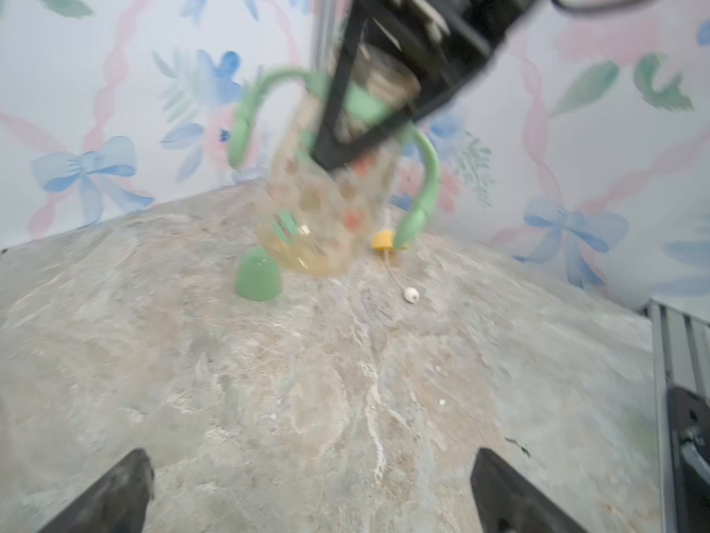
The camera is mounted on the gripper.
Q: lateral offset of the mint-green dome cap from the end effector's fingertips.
6.9 cm to the left

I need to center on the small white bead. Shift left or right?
right

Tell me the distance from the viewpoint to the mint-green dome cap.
42.0 cm

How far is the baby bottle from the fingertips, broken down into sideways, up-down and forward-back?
0.5 cm to the right / 3.1 cm up / 12.2 cm forward

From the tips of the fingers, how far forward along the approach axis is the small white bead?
34.6 cm

